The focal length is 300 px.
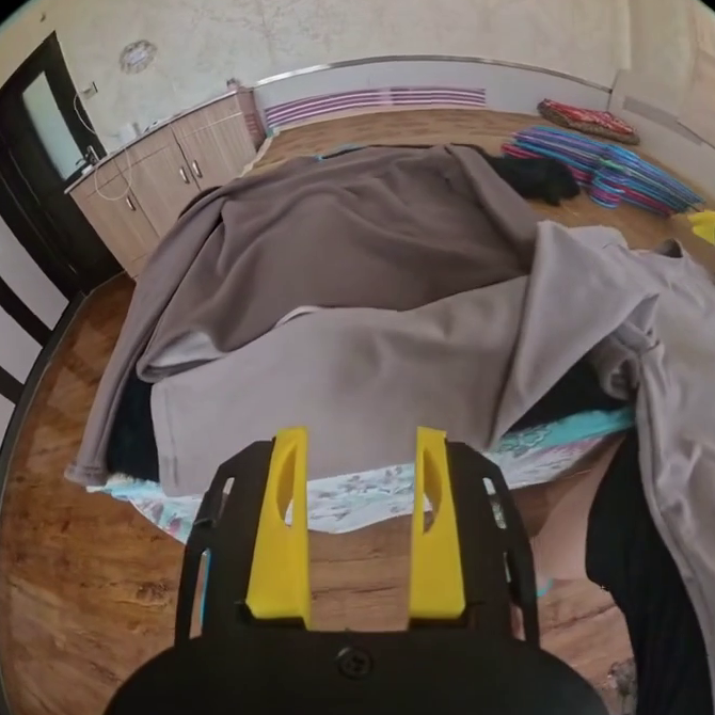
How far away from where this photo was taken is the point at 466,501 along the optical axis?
7.7 cm

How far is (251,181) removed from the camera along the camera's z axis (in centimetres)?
52.3

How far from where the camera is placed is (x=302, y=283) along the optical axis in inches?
11.49

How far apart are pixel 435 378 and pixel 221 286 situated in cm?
24.4

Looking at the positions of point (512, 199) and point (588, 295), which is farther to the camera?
point (512, 199)

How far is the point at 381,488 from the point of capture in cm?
28.8

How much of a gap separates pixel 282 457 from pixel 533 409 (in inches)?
7.78

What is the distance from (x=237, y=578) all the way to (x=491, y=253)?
33.2cm

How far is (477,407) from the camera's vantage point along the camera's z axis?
203 millimetres

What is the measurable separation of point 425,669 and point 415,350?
19.2 centimetres

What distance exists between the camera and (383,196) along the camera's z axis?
1.407ft

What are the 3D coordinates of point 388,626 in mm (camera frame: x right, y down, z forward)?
(70, 604, 497)

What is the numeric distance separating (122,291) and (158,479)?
233.9 centimetres

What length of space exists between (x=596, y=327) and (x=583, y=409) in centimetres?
7.1

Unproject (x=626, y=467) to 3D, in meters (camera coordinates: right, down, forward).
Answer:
(0.254, 0.088, 0.198)

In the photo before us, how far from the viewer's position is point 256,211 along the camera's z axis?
0.45 m

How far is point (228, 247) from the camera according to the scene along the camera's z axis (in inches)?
15.28

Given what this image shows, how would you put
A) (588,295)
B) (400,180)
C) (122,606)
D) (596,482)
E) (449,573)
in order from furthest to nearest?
(122,606)
(400,180)
(596,482)
(588,295)
(449,573)

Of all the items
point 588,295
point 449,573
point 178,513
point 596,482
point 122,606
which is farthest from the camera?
point 122,606

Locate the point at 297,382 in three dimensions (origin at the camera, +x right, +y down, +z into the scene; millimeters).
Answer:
(-46, 18, 227)

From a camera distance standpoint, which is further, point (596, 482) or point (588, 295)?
point (596, 482)

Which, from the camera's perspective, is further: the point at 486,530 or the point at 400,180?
the point at 400,180

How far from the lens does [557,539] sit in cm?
31.4
